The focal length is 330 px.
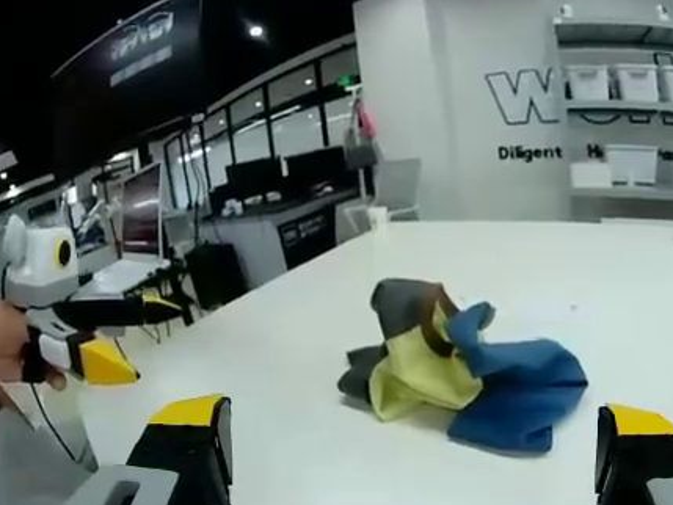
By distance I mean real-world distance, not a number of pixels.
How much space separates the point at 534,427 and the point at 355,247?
830mm

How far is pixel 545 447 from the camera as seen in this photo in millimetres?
218

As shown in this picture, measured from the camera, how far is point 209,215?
3.00 metres

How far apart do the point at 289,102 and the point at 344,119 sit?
0.97 m

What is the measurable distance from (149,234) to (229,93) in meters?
4.80

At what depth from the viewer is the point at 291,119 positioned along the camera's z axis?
4184mm

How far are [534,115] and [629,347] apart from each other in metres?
2.42

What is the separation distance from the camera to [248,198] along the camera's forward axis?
9.577 ft

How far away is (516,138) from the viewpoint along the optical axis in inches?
87.77

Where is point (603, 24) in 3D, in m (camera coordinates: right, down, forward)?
(1.487, -1.422, 1.144)

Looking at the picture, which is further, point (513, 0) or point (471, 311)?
point (513, 0)

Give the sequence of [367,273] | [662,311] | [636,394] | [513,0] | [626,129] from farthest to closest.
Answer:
[513,0] → [626,129] → [367,273] → [662,311] → [636,394]

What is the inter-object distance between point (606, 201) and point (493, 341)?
2.27m

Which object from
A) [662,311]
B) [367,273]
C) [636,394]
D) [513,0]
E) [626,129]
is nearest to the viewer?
[636,394]

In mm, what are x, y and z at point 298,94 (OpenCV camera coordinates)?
(-567, -2028, 3982)

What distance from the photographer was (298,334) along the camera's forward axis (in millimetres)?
564

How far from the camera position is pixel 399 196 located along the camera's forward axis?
2.44 metres

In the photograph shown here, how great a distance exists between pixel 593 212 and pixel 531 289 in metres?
2.08

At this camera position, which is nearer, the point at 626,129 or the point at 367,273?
the point at 367,273

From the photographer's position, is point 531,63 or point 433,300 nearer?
point 433,300

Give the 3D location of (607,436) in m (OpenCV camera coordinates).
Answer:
(0.074, 0.054, 0.060)

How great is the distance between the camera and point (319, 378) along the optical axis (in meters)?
0.43

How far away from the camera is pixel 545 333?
395mm
